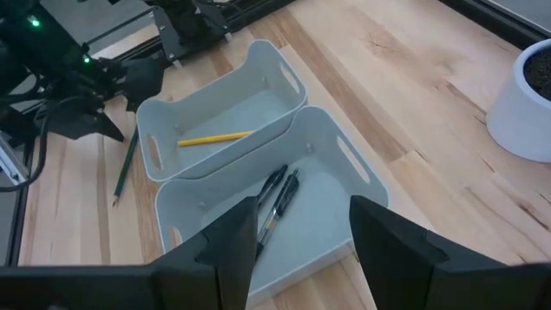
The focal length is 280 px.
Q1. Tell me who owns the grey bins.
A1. Can't tell from the photo.

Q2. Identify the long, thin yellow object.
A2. It looks like a yellow pencil.

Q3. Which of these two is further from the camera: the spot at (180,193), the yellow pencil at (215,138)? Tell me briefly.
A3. The yellow pencil at (215,138) lies farther out.

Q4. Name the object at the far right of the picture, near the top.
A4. It is a white pot with dark material inside.

